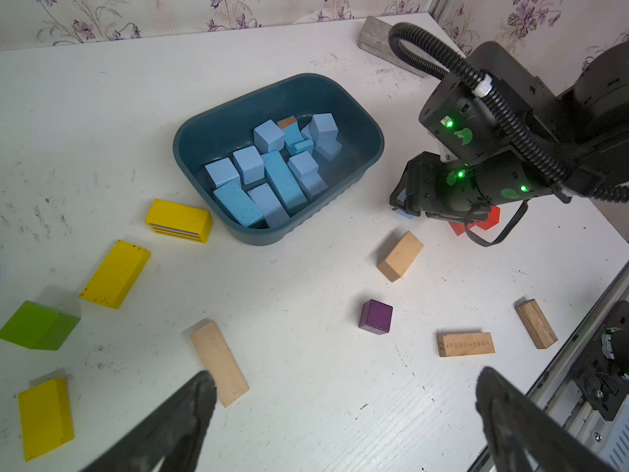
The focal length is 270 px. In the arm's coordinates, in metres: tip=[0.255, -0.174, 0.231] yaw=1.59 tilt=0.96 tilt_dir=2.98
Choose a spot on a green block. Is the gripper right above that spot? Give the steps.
Green block: at (35, 325)
Spot straight below the gripper: (297, 378)
Error right in the picture ~ -0.226 m
Error up in the picture ~ 0.038 m
Picture right, in the arm's axes = (cos(yaw), sin(yaw)) = (cos(1.59), sin(1.59)) = (-0.019, 1.000)
Picture up, in the arm's axes = (-sin(yaw), cos(yaw)) = (-1.000, -0.019)
Move = error right * picture right + error up * picture up = -0.226 * (-0.019, 1.000) + 0.038 * (-1.000, -0.019) = (-0.034, -0.227) m
Target = tip + move = (0.255, -0.174) + (-0.034, -0.227) = (0.221, -0.401) m
Length of the move = sqrt((-0.034)**2 + (-0.227)**2) = 0.230 m
Lined up (within 0.02 m)? 0.230 >= 0.02, so no
